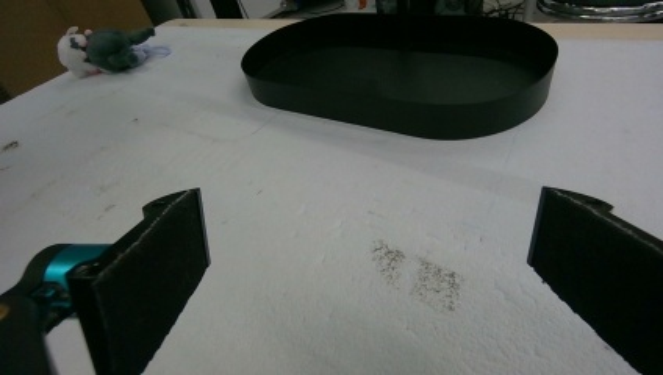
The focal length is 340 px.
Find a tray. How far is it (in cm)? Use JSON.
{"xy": [435, 77], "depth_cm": 31.3}
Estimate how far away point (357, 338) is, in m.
0.159
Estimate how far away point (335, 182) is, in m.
0.239
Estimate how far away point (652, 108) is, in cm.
23.0
